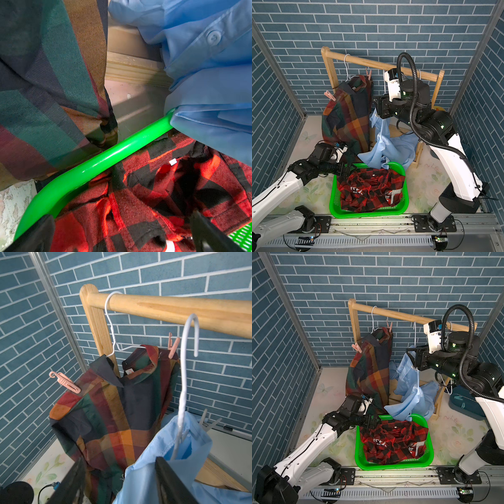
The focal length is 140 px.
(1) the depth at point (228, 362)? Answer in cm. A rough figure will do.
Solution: 48 centimeters.
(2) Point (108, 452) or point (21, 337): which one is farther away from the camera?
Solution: Point (21, 337).
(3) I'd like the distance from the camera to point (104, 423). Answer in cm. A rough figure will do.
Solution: 40 centimeters.
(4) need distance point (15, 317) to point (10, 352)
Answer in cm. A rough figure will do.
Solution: 13 centimeters.
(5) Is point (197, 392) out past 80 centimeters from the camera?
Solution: No.
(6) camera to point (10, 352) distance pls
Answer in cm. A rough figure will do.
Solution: 54 centimeters.
